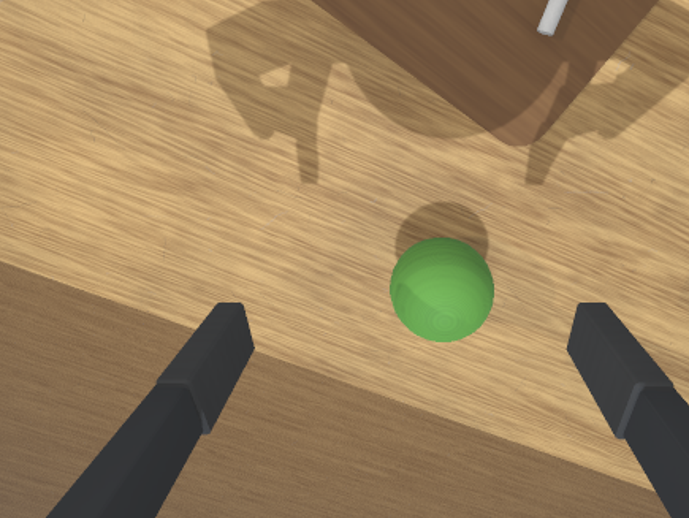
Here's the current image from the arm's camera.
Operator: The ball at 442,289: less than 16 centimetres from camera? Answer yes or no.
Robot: yes
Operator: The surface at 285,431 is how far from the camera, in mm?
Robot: about 1433 millimetres
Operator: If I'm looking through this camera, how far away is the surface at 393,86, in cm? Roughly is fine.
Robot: about 12 centimetres
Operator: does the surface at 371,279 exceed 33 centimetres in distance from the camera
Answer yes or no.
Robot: no
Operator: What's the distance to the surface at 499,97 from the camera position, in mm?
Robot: about 109 millimetres
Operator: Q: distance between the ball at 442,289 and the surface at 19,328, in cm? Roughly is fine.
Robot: about 168 centimetres
